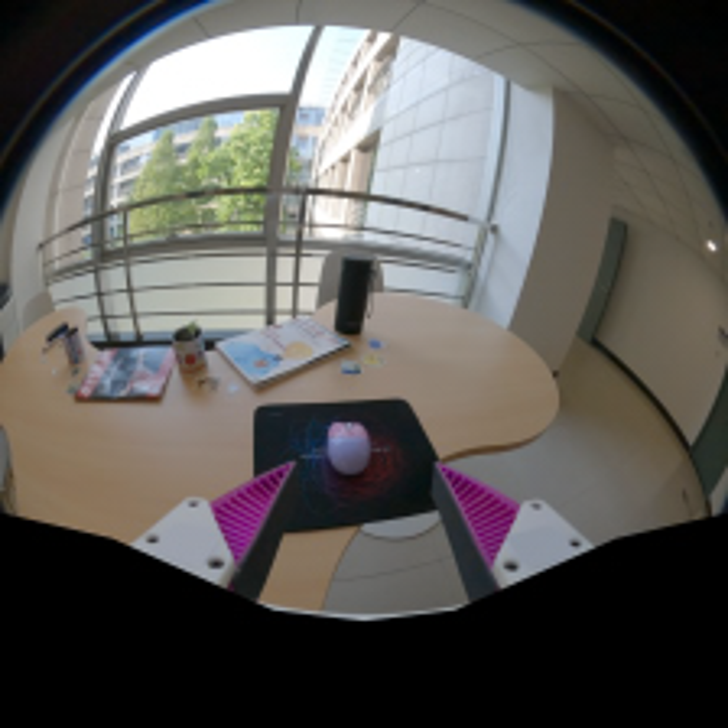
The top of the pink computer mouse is 5 cm above the tabletop.
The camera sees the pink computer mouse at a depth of 39 cm.
